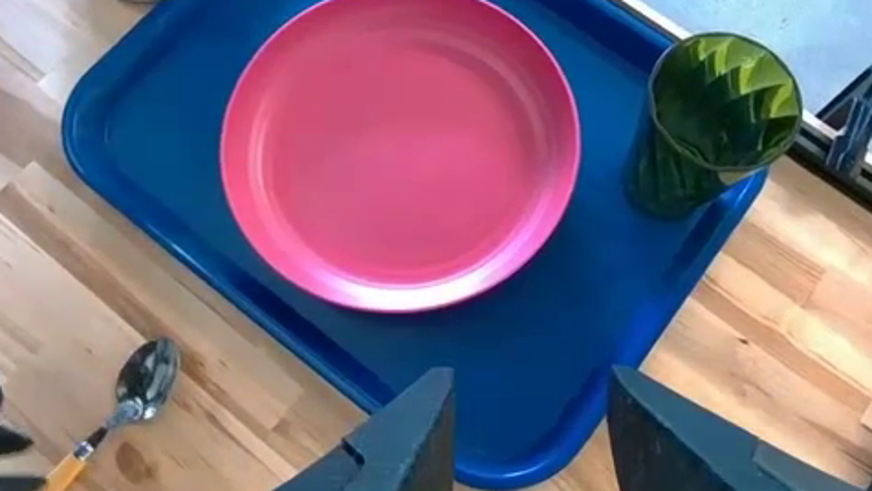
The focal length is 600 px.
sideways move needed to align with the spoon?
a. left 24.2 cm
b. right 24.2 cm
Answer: a
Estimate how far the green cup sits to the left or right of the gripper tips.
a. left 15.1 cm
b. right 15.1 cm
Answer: b
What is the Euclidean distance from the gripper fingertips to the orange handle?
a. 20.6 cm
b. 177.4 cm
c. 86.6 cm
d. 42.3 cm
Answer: d
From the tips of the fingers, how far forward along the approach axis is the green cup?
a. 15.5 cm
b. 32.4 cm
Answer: b
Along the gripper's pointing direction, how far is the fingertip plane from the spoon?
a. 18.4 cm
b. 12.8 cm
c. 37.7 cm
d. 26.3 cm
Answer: d
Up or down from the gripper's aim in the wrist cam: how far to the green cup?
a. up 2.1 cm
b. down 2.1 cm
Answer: a
